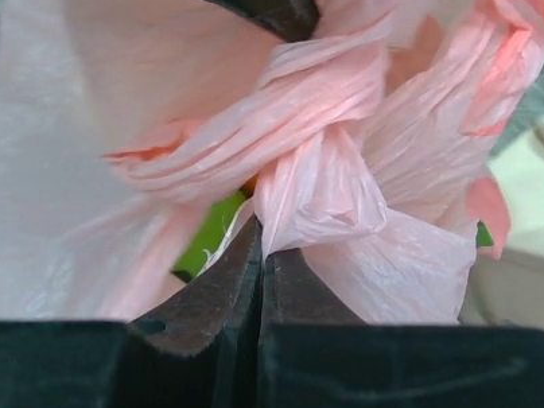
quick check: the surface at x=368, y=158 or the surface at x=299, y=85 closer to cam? surface at x=299, y=85
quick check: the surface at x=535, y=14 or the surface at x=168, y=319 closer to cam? surface at x=168, y=319
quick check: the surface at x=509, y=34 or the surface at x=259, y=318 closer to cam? surface at x=259, y=318
